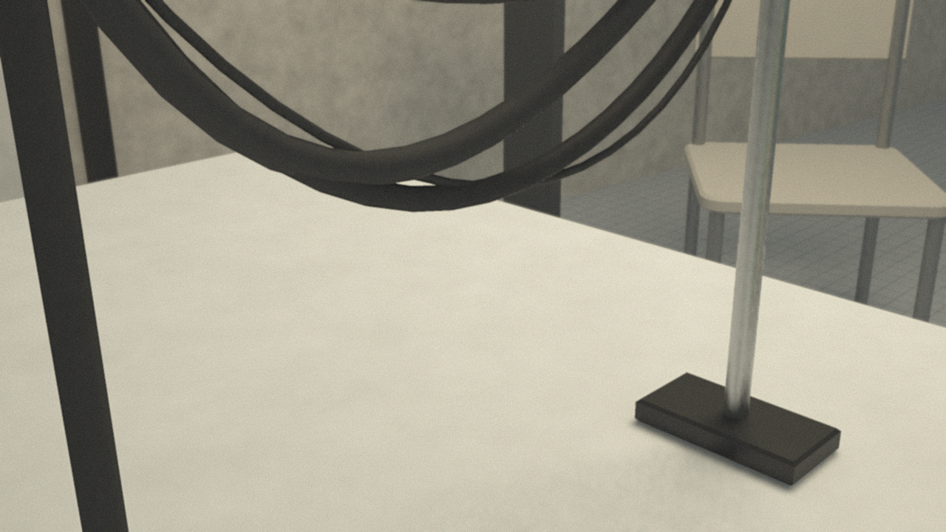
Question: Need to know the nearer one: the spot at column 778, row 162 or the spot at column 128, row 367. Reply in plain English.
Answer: Of the spot at column 778, row 162 and the spot at column 128, row 367, nearest the camera position is the spot at column 128, row 367.

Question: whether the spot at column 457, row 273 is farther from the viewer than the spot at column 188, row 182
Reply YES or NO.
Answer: NO.

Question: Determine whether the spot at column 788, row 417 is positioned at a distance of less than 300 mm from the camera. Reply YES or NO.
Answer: NO.

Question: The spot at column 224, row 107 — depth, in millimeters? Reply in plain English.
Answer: The depth of the spot at column 224, row 107 is 290 mm.

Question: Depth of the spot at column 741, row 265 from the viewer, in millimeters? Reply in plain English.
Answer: The spot at column 741, row 265 sits 549 mm from the camera.

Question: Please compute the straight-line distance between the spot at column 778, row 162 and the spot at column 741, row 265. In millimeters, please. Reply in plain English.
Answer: The actual distance between the spot at column 778, row 162 and the spot at column 741, row 265 is close to 1558 mm.

